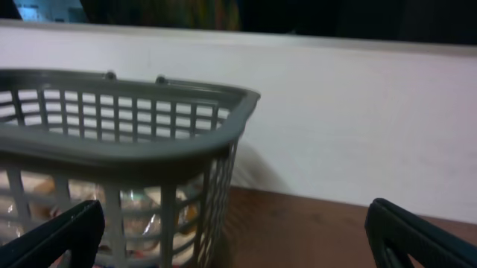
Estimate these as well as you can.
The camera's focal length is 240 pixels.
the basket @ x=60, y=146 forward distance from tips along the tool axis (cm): 4
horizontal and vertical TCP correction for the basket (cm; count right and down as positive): [-9, -1]
